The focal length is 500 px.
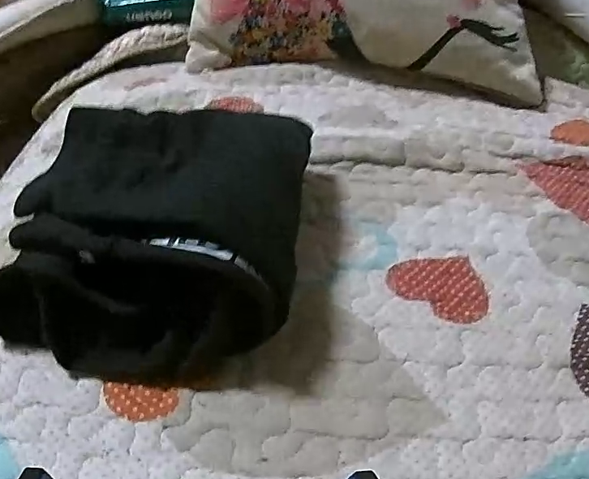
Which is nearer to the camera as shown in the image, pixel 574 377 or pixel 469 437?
pixel 469 437

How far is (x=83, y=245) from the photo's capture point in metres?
0.223

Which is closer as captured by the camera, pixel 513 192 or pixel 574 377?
pixel 574 377

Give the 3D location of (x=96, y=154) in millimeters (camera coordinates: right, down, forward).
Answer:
(-121, -57, 294)

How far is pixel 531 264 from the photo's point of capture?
0.312m

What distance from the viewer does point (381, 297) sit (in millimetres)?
287

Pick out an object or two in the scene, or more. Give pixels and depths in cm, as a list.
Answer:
- heart quilt [408, 353]: 25.6 cm

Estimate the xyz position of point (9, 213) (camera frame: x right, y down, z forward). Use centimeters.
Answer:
(-22.3, -2.9, 35.1)

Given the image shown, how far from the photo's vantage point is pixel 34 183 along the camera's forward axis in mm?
271

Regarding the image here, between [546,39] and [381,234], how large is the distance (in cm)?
44.1

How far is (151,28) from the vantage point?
582 millimetres

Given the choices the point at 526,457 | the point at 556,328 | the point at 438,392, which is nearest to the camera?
the point at 526,457

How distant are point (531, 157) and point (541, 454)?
0.862 ft

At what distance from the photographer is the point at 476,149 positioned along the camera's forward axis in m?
0.389

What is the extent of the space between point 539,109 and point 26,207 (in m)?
0.482

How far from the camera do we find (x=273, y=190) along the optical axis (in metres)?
0.258

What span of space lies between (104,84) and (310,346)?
17.00 inches

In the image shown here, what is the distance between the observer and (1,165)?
115.5 cm
